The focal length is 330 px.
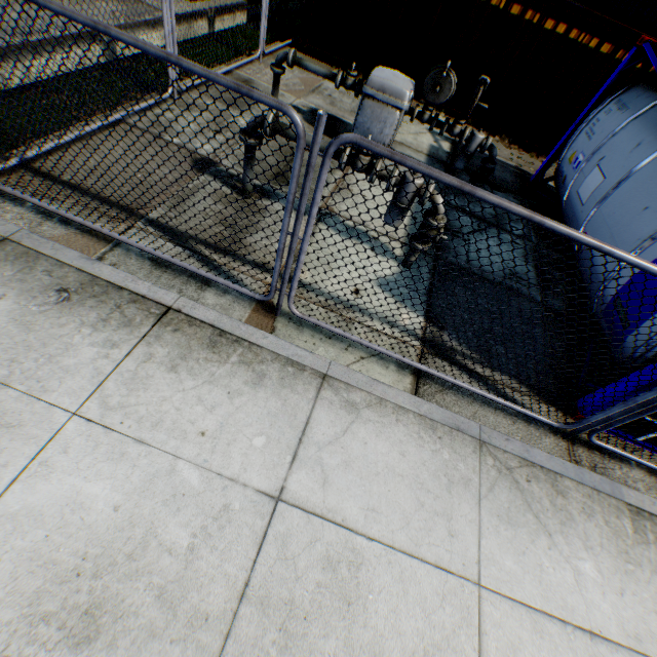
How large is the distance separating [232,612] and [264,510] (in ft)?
2.14

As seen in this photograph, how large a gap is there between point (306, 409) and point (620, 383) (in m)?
3.57

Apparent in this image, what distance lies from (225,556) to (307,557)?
63cm

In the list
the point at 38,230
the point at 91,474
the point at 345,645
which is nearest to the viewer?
the point at 345,645

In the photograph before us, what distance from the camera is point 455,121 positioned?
648cm

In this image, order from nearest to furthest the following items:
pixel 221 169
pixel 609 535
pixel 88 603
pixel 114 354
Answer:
pixel 88 603 → pixel 114 354 → pixel 609 535 → pixel 221 169

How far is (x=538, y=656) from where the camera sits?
103 inches

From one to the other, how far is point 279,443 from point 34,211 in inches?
157

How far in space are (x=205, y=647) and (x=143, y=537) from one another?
83cm

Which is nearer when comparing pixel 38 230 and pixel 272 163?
pixel 38 230

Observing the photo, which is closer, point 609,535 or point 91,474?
point 91,474

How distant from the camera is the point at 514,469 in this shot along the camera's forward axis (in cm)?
355

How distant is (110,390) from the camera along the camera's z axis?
2.95m

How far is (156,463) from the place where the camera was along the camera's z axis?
2.71 meters

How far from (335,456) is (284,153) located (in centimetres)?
556

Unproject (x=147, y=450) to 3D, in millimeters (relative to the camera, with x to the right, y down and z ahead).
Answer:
(-1516, 1018, 2748)

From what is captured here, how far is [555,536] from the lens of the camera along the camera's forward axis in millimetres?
3234

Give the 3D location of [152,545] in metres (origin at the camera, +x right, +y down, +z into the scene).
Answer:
(-1.29, 1.59, 2.40)

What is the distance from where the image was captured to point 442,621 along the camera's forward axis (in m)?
2.59

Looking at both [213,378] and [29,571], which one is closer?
[29,571]

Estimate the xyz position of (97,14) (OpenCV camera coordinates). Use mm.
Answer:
(-4550, -6164, 6457)

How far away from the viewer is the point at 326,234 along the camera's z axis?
5.10 meters

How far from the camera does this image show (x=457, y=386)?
158 inches
